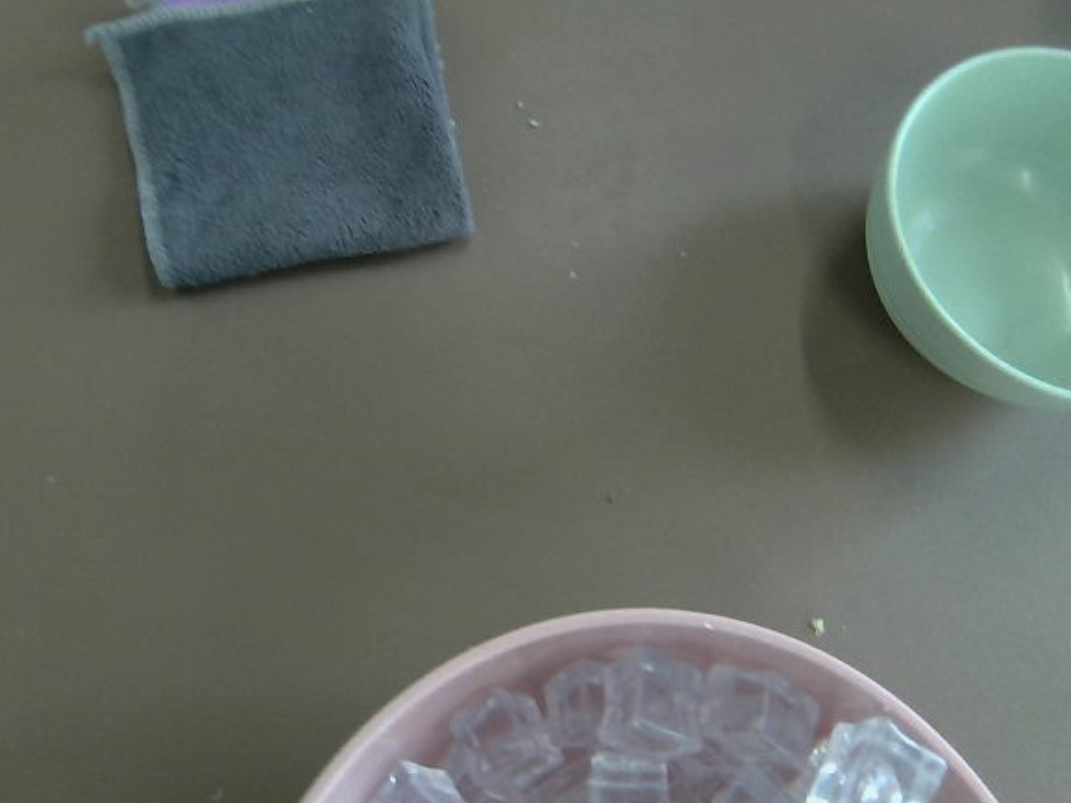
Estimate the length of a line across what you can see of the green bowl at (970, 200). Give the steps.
True size ≈ 11.7 cm
Edges: (968, 60), (968, 385)
Size in the image = 385 - 60 = 325 px
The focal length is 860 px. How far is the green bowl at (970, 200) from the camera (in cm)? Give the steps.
Depth = focal length * true size / size in the image = 860 * 11.7 / 325 = 31.0 cm
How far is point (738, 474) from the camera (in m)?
0.324
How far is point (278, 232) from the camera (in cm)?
32.3
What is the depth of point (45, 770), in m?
0.284
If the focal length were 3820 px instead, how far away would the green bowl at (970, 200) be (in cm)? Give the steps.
Depth = focal length * true size / size in the image = 3820 * 11.7 / 325 = 137.5 cm
